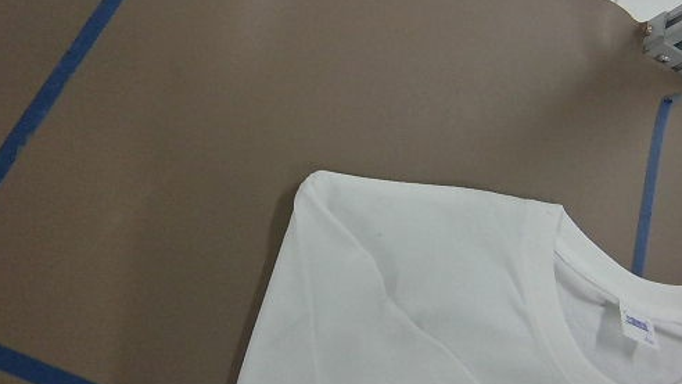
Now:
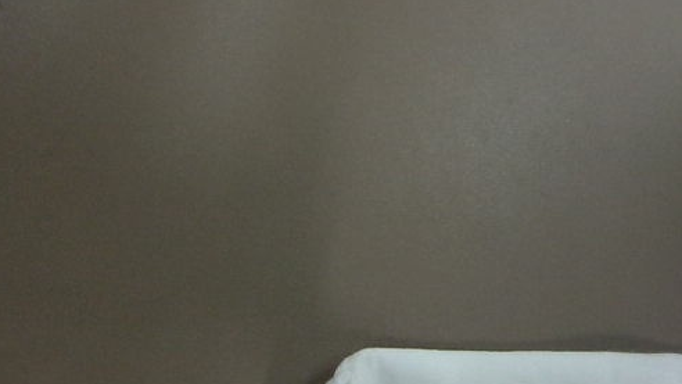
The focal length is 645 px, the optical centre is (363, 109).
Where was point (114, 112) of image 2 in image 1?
[201, 50]
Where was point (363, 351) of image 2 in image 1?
[320, 171]
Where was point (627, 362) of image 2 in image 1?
[465, 193]
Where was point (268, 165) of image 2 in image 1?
[277, 80]
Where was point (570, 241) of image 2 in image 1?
[441, 131]
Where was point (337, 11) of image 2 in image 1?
[317, 1]
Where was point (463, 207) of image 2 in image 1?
[381, 108]
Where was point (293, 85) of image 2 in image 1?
[291, 40]
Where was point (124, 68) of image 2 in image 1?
[205, 28]
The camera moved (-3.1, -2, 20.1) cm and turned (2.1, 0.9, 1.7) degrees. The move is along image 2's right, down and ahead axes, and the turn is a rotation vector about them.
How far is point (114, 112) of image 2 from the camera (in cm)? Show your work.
In image 1: (201, 50)
Lens distortion: small
Without the rotation = (201, 50) rotated by (-2.1, -0.9, -1.7) degrees = (189, 79)
Shift in x = 189 - 114 = 75 px
Pixels from centre = 189 - 363 = -174 px
Depth = (focal length × move right - pixels from centre × move ahead) / shift = (645 × (-3.1) - (-174) × 20.1) / 75 = (-1999.5 - (-3497.4)) / 75 = 1497.9 / 75 = 20.0 cm
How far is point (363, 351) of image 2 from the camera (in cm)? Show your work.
In image 1: (320, 171)
Lens distortion: small
Without the rotation = (320, 171) rotated by (-2.1, -0.9, -1.7) degrees = (312, 196)
Shift in y = 196 - 351 = -155 px
Pixels from centre = 196 - 109 = 87 px
Depth = (focal length × move down - pixels from centre × move ahead) / shift = (645 × (-2) - 87 × 20.1) / (-155) = (-1290 - 1748.7) / (-155) = -3038.7 / (-155) = 19.6 cm
